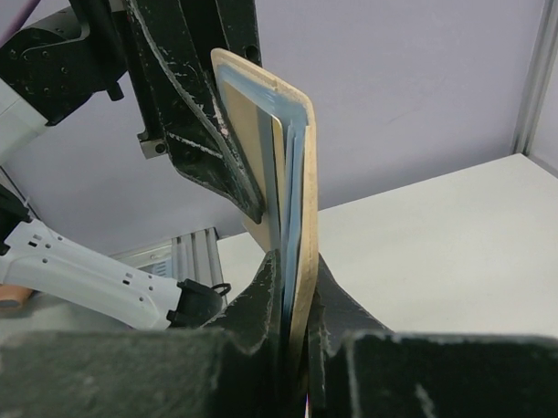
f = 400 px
what depth is the spot at pixel (408, 108) at -> Maybe 30.5 inches.
Guess how far the holder near (308, 168) is from the lens. -> Estimated at 4.1 inches.
What's the depth to the spot at pixel (393, 172)? -> It's 33.9 inches away.
